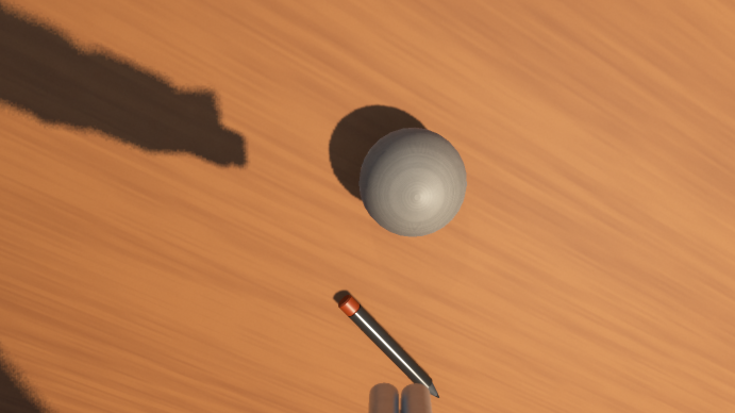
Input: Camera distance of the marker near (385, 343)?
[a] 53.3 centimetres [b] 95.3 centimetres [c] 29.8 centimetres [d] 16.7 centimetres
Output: c
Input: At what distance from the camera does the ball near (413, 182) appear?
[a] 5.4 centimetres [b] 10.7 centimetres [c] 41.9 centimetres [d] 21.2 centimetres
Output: d
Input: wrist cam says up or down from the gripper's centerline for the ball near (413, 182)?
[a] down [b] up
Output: b
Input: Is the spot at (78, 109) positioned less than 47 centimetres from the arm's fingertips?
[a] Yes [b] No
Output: a
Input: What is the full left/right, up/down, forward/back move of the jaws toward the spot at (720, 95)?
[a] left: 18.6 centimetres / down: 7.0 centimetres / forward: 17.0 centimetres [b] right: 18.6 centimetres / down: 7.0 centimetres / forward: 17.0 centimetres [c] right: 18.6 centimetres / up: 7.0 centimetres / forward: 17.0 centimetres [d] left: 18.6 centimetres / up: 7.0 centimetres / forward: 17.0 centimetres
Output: c
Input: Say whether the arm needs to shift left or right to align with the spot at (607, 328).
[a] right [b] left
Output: a
